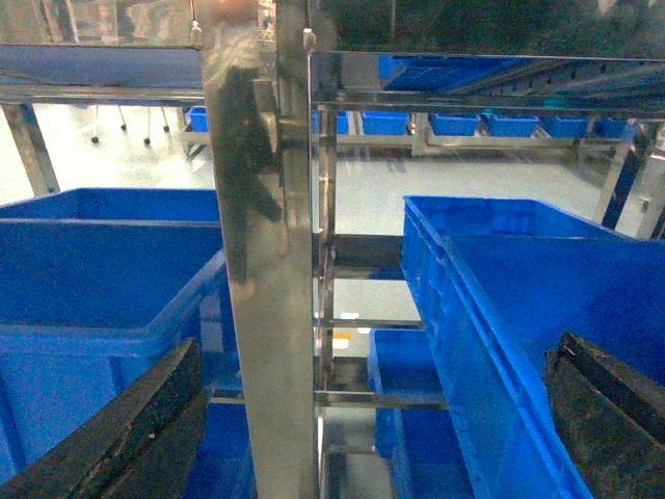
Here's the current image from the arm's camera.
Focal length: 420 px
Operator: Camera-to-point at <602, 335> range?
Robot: 62.8 cm
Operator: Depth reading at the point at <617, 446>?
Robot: 7.6 cm
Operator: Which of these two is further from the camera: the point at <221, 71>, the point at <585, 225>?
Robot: the point at <585, 225>
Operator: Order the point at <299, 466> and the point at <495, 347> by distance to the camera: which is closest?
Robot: the point at <299, 466>
